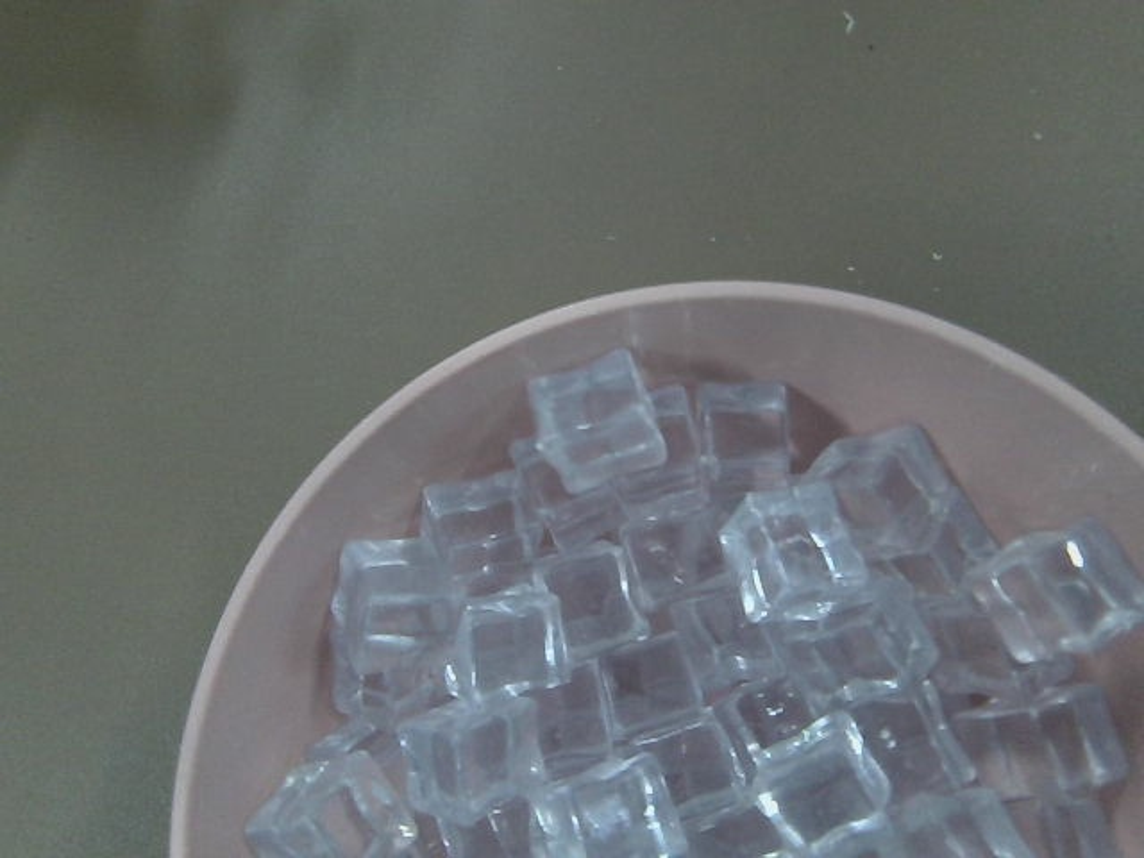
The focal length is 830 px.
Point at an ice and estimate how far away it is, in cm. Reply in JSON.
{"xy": [594, 412], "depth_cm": 17.5}
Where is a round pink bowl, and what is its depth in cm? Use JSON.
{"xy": [1034, 451], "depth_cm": 15.7}
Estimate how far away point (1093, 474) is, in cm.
15.0
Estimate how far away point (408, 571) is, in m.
0.184
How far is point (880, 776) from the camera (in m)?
0.169
